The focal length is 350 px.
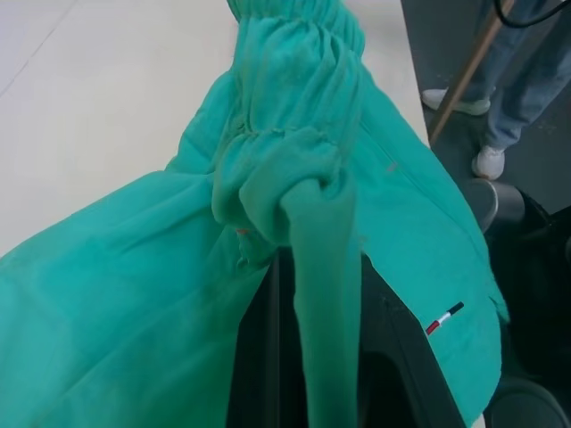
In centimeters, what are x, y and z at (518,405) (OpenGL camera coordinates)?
(19.6, -15.9, -29.3)

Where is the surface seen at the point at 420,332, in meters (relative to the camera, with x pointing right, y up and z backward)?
(0.025, -0.022, -0.066)

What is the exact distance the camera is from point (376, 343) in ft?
0.210

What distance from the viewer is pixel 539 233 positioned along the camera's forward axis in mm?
363

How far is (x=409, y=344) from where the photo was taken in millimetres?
64

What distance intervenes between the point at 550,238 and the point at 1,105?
525mm

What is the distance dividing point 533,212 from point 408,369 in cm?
42.0

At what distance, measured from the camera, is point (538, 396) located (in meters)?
0.293

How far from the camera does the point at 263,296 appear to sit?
73 mm

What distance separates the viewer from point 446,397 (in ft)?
0.190

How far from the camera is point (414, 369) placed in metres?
0.060

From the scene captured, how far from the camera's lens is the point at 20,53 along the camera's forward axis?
0.348 meters

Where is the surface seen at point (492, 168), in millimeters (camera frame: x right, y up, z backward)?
(726, 172, -1230)

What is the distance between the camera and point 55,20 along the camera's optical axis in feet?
1.260
